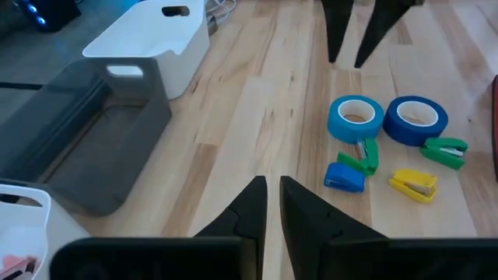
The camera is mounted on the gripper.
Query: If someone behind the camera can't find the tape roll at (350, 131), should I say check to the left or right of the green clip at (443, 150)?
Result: Left.
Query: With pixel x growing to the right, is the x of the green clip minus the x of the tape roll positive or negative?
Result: Positive.
